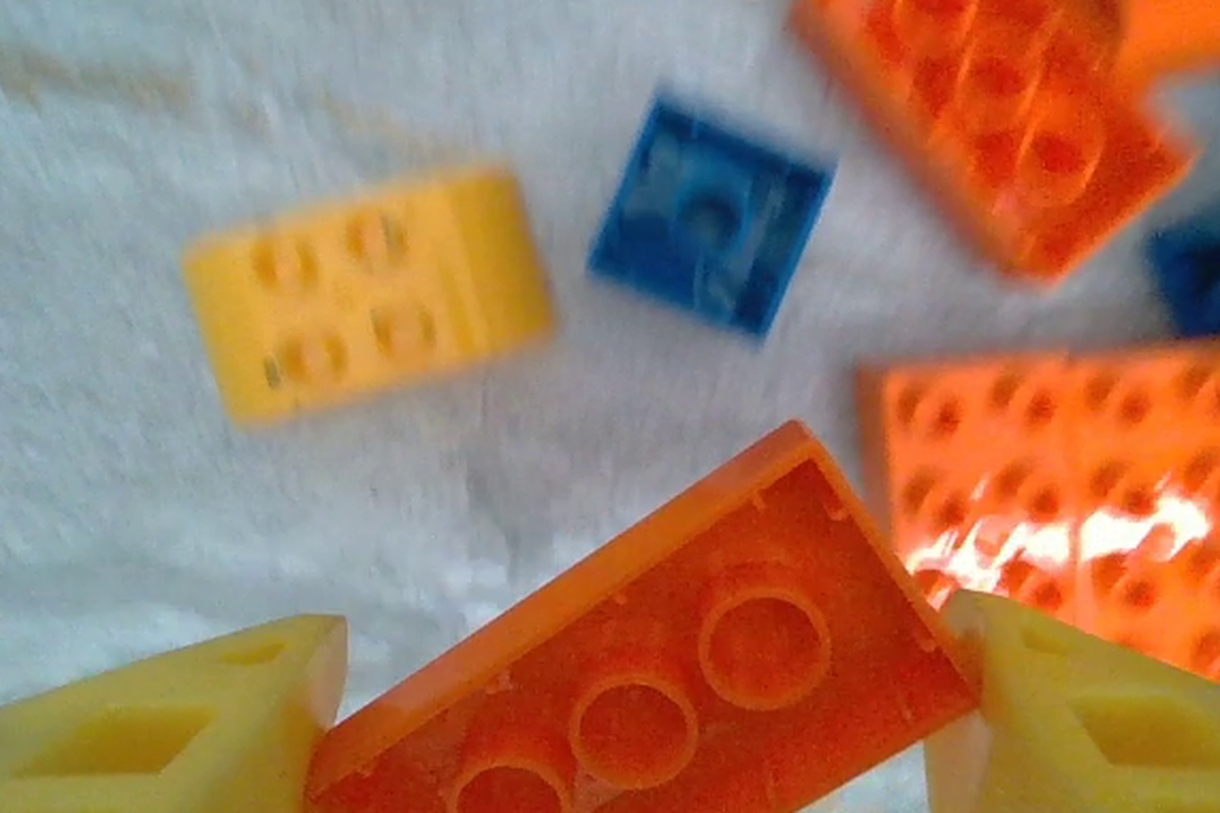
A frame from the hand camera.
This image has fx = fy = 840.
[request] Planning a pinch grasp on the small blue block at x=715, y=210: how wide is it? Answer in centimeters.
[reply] 3.1 cm.
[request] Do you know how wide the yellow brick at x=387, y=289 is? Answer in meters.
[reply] 0.032 m.
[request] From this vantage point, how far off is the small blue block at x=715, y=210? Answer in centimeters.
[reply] 13.8 cm.
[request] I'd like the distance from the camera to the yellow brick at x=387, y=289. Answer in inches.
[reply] 5.5 in.
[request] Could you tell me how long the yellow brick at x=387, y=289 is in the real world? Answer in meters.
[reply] 0.059 m.
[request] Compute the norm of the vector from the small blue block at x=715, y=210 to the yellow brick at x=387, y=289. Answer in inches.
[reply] 2.2 in.
